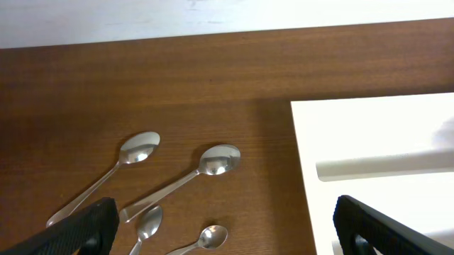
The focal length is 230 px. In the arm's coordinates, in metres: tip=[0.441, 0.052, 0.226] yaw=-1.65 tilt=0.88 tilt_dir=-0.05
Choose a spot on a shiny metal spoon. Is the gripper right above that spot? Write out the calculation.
Shiny metal spoon: pixel (139, 146)
Where the gripper would land: (231, 224)
Gap right in the image ~ -0.137 m
Gap up in the image ~ 0.106 m
Image right, in the arm's axes = (cos(yaw), sin(yaw)) = (cos(-1.65), sin(-1.65)) = (-0.079, -0.997)
Image up, in the arm's axes = (-sin(yaw), cos(yaw)) = (0.997, -0.079)
Move = gap right * image right + gap up * image up = -0.137 * (-0.079, -0.997) + 0.106 * (0.997, -0.079) = (0.117, 0.128) m
New position = tip + move = (0.441, 0.052) + (0.117, 0.128) = (0.558, 0.180) m
Length of the move = sqrt(0.117**2 + 0.128**2) = 0.173 m
Lined up (within 0.02 m)? 0.173 >= 0.02, so no
